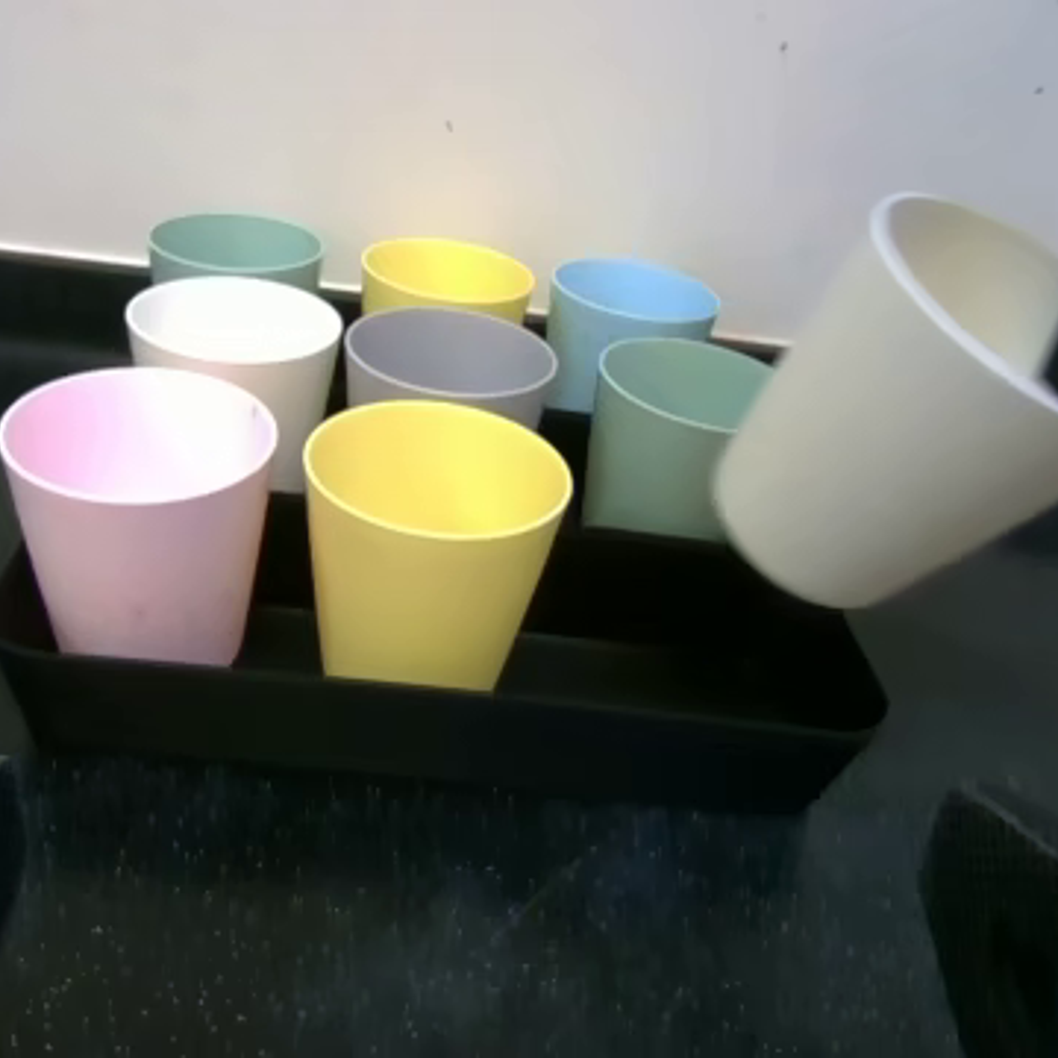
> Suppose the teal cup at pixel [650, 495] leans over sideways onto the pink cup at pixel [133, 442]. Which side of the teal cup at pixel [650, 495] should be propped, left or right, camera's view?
left
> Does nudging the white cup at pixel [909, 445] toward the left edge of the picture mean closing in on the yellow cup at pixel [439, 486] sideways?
yes
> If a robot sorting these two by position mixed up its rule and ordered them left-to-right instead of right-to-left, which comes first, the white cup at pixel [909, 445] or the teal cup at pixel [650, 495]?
the teal cup
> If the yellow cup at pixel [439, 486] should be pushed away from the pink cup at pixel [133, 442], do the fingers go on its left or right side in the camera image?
left
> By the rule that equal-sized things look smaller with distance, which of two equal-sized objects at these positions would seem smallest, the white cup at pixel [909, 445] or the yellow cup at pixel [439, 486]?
the yellow cup
